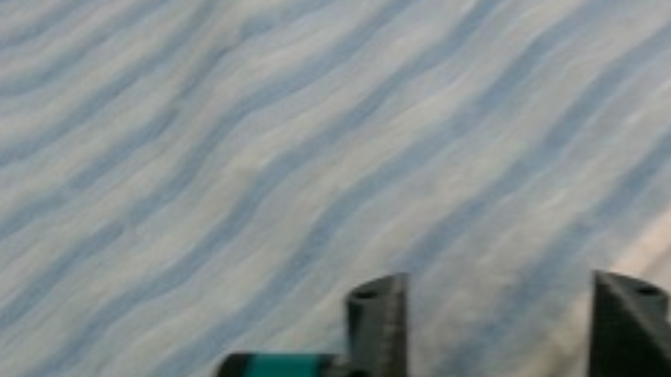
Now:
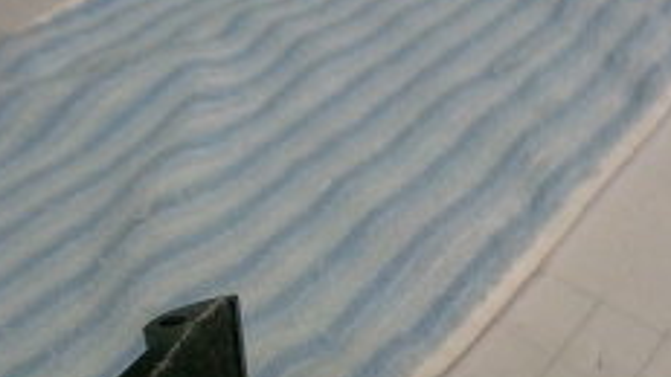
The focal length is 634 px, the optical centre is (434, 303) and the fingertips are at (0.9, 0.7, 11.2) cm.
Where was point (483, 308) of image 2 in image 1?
out of view
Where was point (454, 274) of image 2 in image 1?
[658, 135]
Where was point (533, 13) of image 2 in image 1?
out of view
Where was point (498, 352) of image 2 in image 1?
out of view
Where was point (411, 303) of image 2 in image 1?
[594, 174]
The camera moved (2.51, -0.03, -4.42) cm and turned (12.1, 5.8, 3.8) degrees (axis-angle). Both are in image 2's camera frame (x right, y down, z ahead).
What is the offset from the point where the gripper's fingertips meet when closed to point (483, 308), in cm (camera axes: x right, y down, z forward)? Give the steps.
Match in image 1: out of view, so can't triangulate
Depth by eye ≈ 17.5 cm
Right of the camera = (x - centre x) * depth / focal length = (483 - 434) * 17.5 / 634 = 1.4 cm
Down from the camera = (y - centre y) * depth / focal length = (308 - 303) * 17.5 / 634 = 0.1 cm
From the fingertips = (right, down, depth) - fingertips = (1.4, 0.1, 17.5) - (0.9, 0.7, 11.2) = (0.5, -0.6, 6.3) cm
Would closing now pinch that exact spot? no
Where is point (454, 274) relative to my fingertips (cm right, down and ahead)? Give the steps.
Match in image 1: (658, 135)
Lens distortion: small
Without the rotation = (658, 135) rotated by (-12.1, -5.8, -3.8) degrees = (575, 264)
Parallax in x = 575 - 454 = 121 px
Pixels from centre = 575 - 434 = 141 px
Depth = (focal length * move right - pixels from centre * move ahead) / parallax = (634 * 2.51 - 141 * (-4.42)) / 121 = (1591.34 - (-623.22)) / 121 = 2214.56 / 121 = 18.3 cm
Right of the camera = (x - centre x) * depth / focal length = (454 - 434) * 18.3 / 634 = 0.6 cm
Down from the camera = (y - centre y) * depth / focal length = (274 - 303) * 18.3 / 634 = -0.8 cm
From the fingertips = (right, down, depth) - fingertips = (0.6, -0.8, 18.3) - (0.9, 0.7, 11.2) = (-0.3, -1.5, 7.1) cm
Would closing now pinch that exact spot? no
